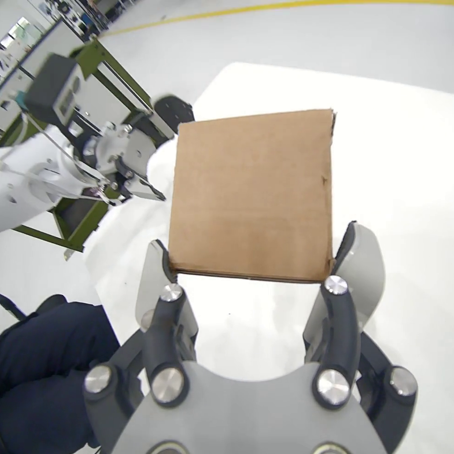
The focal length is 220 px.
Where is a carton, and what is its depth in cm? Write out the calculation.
Position in the image: (251, 197)
Edges: (249, 279), (253, 115)
Size in pixels = √((253 - 249)² + (279 - 115)²) = 164 px
True size ≈ 8.0 cm
Depth = focal length × true size / size in pixels = 220 × 8.0 / 164 = 10.7 cm
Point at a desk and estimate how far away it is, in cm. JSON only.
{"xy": [434, 184], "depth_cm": 24.7}
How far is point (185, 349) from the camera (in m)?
0.08
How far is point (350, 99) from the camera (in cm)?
33.8
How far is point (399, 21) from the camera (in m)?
1.10
